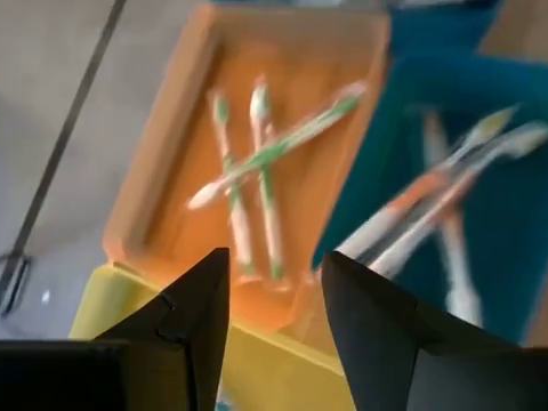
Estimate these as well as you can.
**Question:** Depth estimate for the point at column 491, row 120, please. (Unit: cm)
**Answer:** It's 28.0 cm away.

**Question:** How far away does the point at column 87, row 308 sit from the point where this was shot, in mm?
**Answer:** Close to 319 mm.

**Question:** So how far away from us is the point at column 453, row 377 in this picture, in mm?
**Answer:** The depth is 52 mm.

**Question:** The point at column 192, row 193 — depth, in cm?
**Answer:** 37.3 cm from the camera.

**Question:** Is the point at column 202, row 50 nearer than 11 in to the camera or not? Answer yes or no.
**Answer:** no

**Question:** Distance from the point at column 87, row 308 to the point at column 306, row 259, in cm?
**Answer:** Straight line: 20.2 cm.

